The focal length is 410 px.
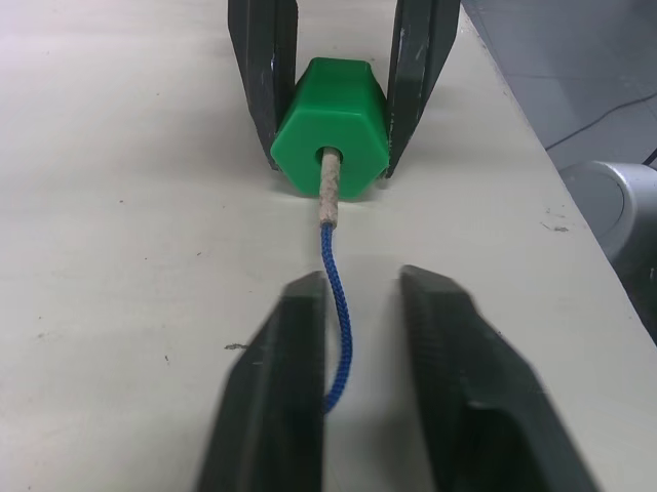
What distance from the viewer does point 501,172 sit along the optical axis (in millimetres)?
131

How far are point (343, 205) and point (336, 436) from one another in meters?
0.063

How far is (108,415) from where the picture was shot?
0.086 meters

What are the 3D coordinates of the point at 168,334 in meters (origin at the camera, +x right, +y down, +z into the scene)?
(-0.037, 0.021, 0.095)

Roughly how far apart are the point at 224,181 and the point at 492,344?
0.088 meters

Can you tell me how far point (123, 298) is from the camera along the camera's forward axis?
0.330 ft

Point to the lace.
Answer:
(341, 309)

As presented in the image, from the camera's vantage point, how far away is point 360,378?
0.290 ft

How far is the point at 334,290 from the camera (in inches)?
3.75

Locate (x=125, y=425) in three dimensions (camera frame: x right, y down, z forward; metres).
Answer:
(-0.042, 0.038, 0.084)

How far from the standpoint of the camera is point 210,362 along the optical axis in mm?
91

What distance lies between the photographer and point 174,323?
0.319ft

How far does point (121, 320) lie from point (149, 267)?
0.015 meters

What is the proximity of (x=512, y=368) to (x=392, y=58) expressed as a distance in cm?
8.0

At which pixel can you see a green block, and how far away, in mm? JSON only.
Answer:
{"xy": [333, 128], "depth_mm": 100}

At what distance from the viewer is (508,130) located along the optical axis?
0.474 ft

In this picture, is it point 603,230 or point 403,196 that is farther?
point 603,230
